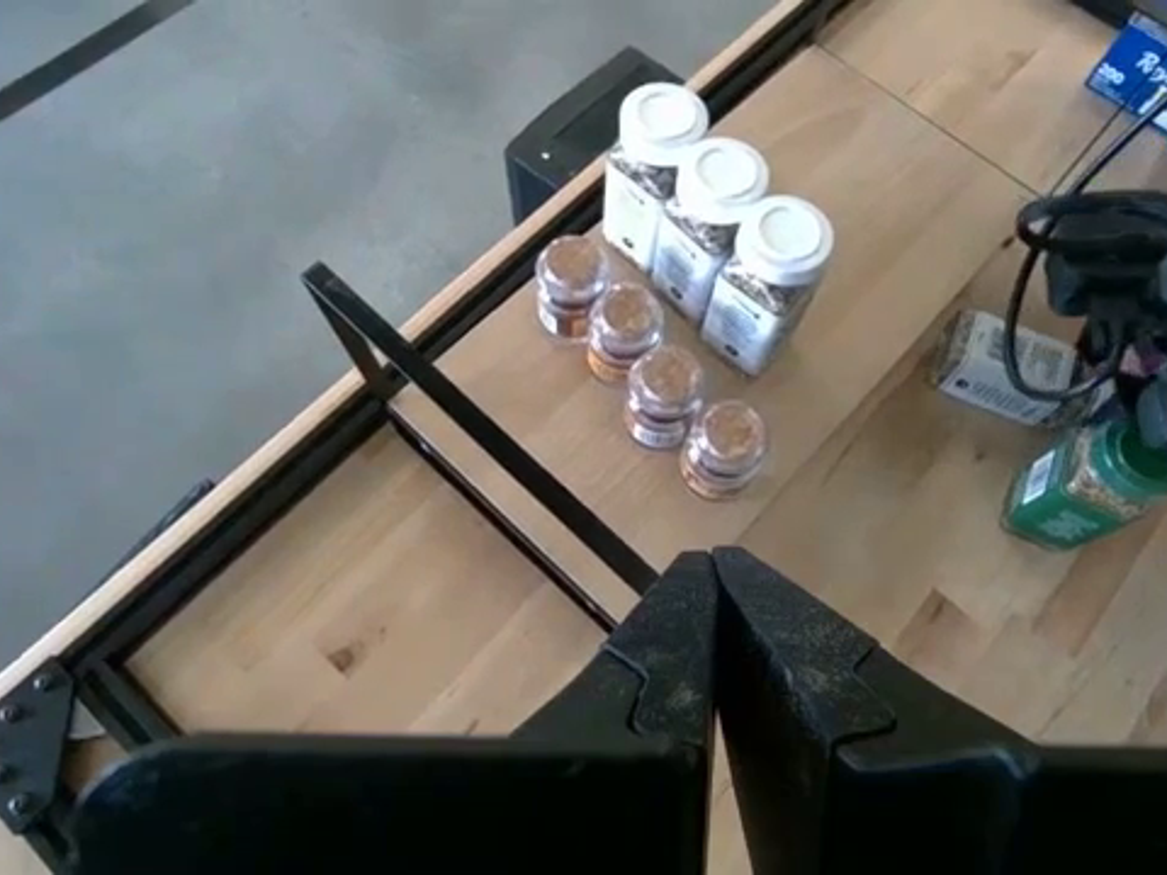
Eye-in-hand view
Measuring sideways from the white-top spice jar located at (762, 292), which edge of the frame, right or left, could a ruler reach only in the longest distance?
left
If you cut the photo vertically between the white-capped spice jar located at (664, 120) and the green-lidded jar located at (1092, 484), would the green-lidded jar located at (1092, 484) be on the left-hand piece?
no
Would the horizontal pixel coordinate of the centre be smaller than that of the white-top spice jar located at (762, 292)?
yes
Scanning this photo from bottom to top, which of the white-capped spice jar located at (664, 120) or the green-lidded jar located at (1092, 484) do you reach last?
the white-capped spice jar
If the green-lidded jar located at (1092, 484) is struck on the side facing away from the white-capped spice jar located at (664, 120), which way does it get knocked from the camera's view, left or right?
left
